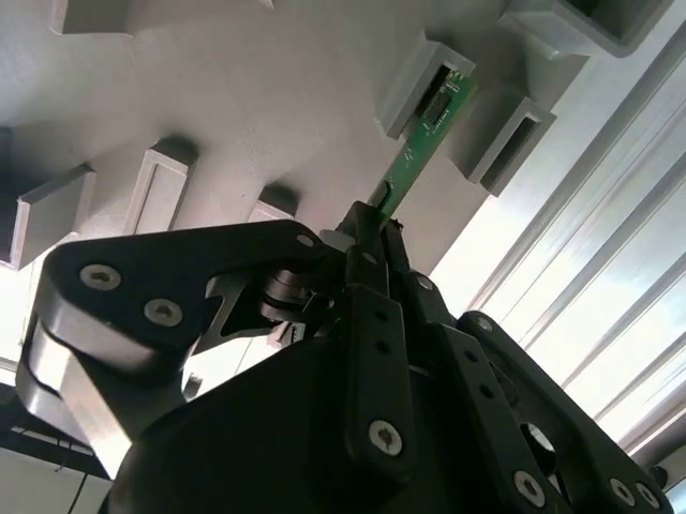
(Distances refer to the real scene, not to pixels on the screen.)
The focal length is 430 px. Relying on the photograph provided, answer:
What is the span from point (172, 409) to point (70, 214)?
5.85 inches

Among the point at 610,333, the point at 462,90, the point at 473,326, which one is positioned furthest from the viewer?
the point at 610,333

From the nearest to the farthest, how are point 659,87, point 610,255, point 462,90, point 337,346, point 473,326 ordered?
point 337,346, point 473,326, point 462,90, point 659,87, point 610,255

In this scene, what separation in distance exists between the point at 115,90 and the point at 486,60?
0.477 feet

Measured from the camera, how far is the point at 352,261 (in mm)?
117

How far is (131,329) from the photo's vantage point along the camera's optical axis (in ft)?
0.23

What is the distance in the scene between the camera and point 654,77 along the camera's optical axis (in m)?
0.17

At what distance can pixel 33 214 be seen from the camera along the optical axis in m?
0.15

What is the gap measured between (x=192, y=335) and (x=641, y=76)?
19.6 cm

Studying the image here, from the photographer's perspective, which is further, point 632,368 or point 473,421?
point 632,368

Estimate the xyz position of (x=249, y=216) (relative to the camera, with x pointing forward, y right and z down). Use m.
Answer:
(0.191, -0.042, -0.017)

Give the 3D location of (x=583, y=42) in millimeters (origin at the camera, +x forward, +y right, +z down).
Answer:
(129, 75, -65)

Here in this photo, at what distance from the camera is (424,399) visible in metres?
0.09

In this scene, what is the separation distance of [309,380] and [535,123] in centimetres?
12.7

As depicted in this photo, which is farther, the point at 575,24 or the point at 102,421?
the point at 575,24

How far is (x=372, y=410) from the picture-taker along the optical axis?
0.225 ft

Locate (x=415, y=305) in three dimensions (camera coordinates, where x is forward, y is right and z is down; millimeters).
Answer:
(118, 20, 14)

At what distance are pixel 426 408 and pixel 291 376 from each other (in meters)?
0.03

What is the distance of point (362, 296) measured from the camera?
99 mm

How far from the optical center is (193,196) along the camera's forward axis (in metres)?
0.19

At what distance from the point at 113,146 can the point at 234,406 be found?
0.499 feet

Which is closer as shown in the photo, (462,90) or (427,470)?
(427,470)

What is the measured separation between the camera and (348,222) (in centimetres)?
15.4
